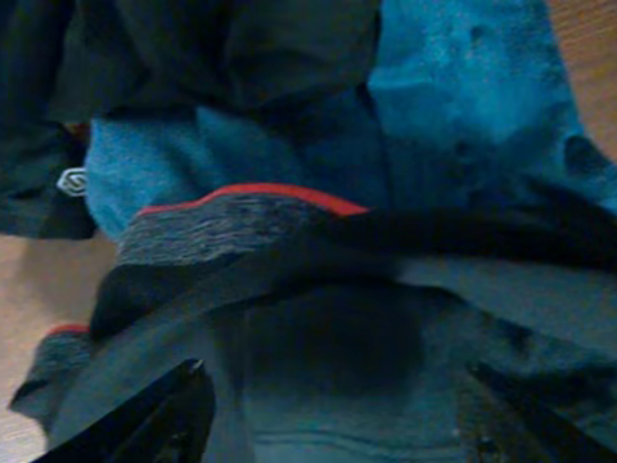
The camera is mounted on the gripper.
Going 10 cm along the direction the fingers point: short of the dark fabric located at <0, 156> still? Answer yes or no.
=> yes
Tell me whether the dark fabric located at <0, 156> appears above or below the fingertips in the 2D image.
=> The dark fabric located at <0, 156> appears above the fingertips in the 2D image.
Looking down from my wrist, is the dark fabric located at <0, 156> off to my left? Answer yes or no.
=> yes
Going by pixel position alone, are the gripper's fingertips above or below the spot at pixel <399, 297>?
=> In the photo, the gripper's fingertips are below the spot at pixel <399, 297>.
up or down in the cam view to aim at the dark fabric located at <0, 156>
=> Up from the camera's view.
